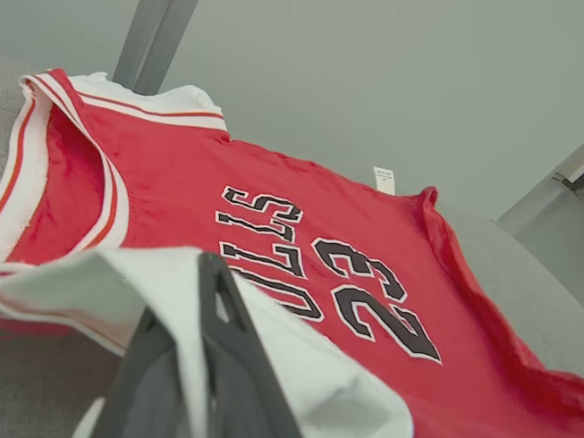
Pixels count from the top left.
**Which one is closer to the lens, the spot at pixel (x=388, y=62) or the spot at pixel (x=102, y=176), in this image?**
spot at pixel (x=102, y=176)

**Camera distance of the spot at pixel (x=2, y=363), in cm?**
14.4

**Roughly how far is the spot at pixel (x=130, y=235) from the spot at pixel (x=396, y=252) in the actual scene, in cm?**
24.9

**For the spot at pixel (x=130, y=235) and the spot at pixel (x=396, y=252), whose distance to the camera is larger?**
spot at pixel (x=396, y=252)

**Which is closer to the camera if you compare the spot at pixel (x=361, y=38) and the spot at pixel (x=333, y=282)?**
spot at pixel (x=333, y=282)

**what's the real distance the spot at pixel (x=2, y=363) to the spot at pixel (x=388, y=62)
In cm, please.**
79.2

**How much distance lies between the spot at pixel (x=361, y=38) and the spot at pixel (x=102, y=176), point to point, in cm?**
62.4

